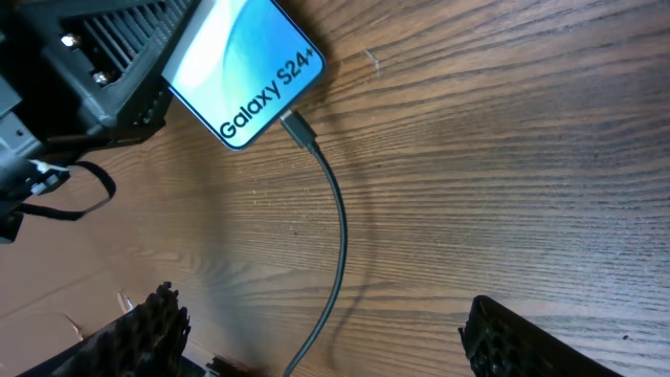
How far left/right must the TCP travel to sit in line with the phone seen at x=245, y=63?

Left 1.9 inches

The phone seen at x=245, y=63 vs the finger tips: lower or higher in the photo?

Higher

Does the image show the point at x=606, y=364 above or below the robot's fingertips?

Below

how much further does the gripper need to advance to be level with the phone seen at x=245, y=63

4.8 inches

